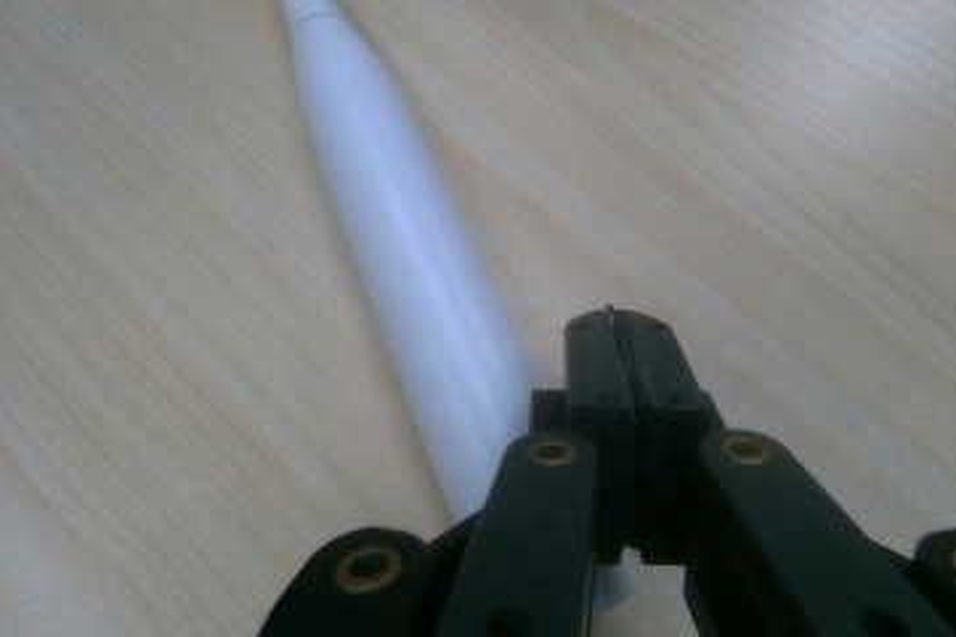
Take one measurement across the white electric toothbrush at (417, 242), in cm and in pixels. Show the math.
Actual span ≈ 2.5 cm
Endpoints: (357, 265), (462, 226)
Span in the image = √((462 − 357)² + (265 − 226)²) = 112 px
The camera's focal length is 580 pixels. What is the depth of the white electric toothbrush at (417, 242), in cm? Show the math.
Depth = focal length × actual span ÷ span in the image = 580 × 2.5 ÷ 112 = 12.9 cm
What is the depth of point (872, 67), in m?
0.173
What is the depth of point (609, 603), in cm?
9.1
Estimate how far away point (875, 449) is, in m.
0.127
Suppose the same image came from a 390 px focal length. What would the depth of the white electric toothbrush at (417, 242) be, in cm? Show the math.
Depth = focal length × actual span ÷ span in the image = 390 × 2.5 ÷ 112 = 8.7 cm
